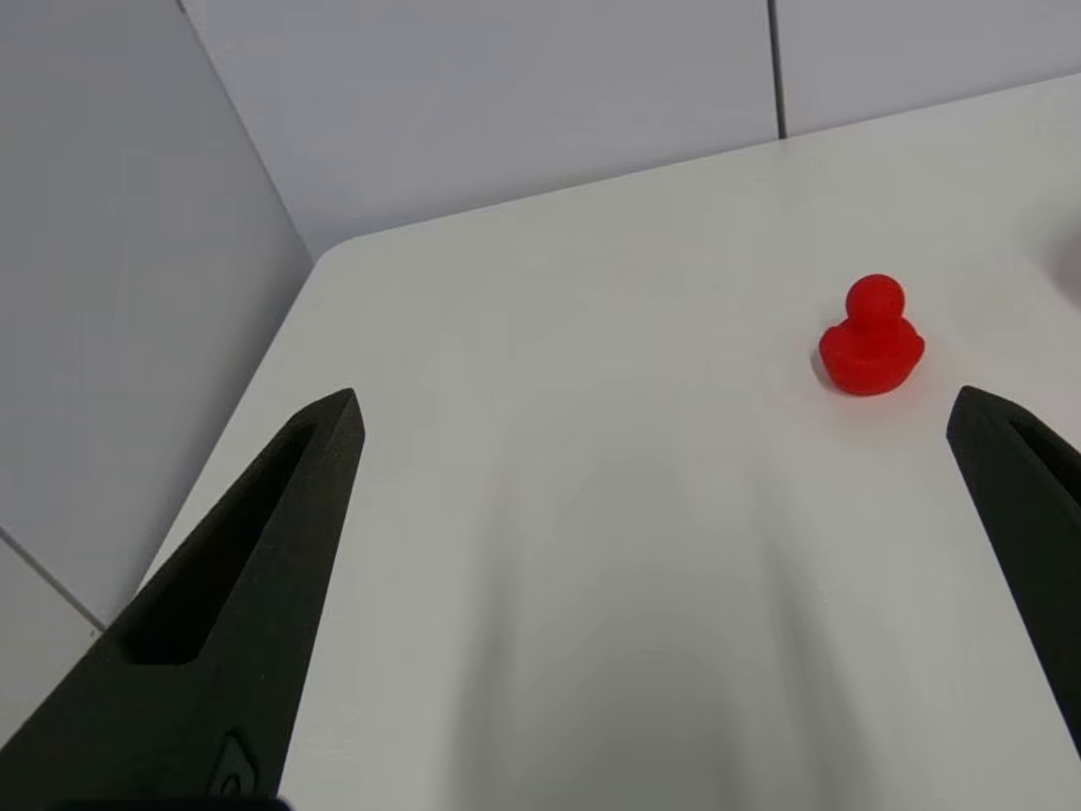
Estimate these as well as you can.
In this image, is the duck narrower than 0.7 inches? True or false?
false
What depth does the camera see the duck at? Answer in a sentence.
The range from the camera to the duck is 13 inches.
